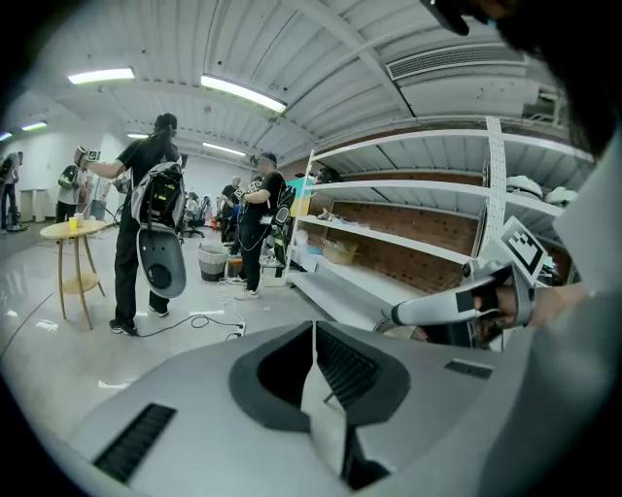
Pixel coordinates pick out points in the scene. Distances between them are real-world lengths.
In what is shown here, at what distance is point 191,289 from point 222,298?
400 millimetres

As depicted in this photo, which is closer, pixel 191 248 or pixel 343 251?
pixel 343 251

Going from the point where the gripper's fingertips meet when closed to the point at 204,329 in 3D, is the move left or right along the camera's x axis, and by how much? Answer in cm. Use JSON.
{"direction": "left", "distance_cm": 88.7}

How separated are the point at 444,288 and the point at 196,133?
594.8 centimetres

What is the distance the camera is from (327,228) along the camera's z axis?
2428 mm

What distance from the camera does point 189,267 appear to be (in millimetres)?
1850

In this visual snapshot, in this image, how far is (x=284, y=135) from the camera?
117.88 inches

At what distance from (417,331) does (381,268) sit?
3.574ft

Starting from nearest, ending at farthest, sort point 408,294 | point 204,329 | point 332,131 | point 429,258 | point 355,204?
point 204,329, point 408,294, point 429,258, point 355,204, point 332,131

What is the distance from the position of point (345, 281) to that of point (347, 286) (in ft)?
0.29

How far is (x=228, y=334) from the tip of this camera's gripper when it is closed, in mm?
1287

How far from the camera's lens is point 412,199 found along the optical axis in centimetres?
123.9

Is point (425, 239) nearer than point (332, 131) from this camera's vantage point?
Yes

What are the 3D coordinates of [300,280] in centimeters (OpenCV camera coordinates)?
(-16.3, 41.3, 205.4)

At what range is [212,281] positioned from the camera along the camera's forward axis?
1.69 meters

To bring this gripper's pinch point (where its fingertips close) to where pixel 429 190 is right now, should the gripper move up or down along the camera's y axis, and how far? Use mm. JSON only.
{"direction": "up", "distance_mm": 508}

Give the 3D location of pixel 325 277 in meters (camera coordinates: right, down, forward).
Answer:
(0.208, 0.429, 2.376)

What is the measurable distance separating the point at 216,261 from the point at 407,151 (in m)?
2.40

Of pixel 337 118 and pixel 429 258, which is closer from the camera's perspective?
pixel 429 258

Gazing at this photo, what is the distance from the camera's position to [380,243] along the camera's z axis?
1736mm

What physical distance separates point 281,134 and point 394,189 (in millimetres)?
3264

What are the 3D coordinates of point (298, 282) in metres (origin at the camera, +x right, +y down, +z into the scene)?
(-0.181, 0.429, 1.939)

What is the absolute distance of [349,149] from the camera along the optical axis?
4.467 feet

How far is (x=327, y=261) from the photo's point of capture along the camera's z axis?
162.3 cm

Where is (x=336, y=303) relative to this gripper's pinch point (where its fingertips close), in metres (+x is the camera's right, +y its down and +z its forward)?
(0.271, 0.546, 1.506)

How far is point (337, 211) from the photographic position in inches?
91.50

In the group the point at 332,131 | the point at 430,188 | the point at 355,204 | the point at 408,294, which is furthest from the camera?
the point at 332,131
